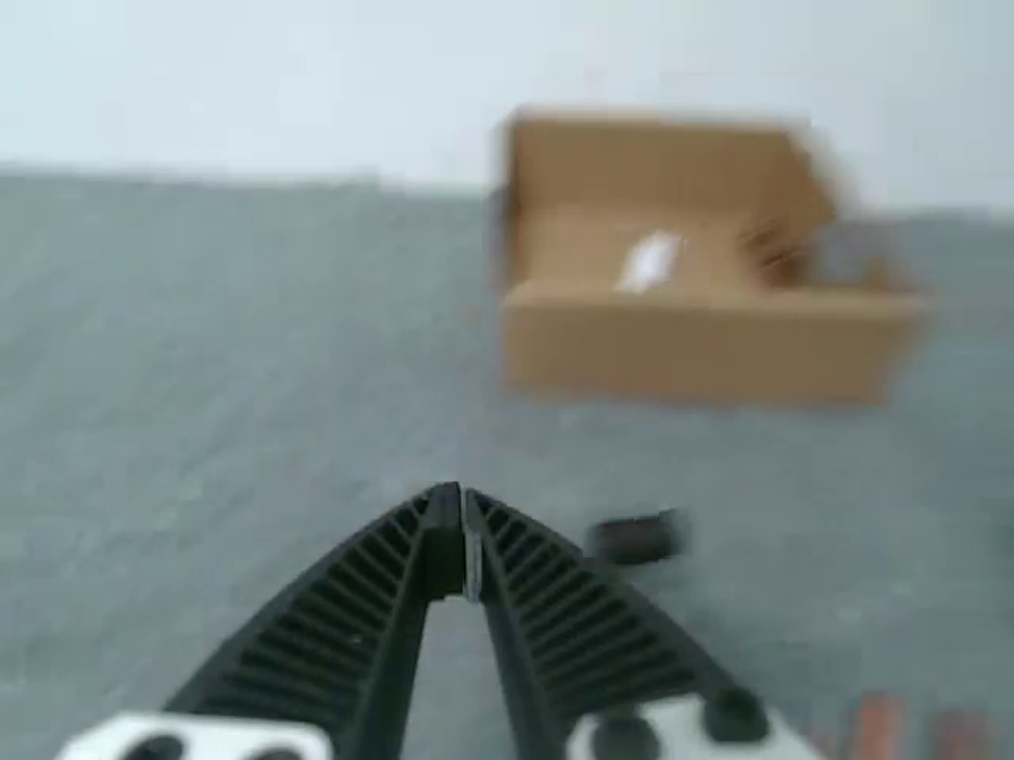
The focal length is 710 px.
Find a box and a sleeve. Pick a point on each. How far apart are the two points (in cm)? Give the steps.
Box: at (697, 341), depth ≈ 32.6 cm
Sleeve: at (632, 539), depth ≈ 27.7 cm
Difference in the image plane ≈ 8.8 cm
Depth difference = 32.6 - 27.7 = 4.9 cm
Total distance = sqrt(difference in the image plane^2 + depth difference^2) = sqrt(8.8^2 + 4.9^2) = 10.1 cm
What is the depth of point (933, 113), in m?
0.462
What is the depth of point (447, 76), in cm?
45.0
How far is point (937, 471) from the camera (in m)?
0.328
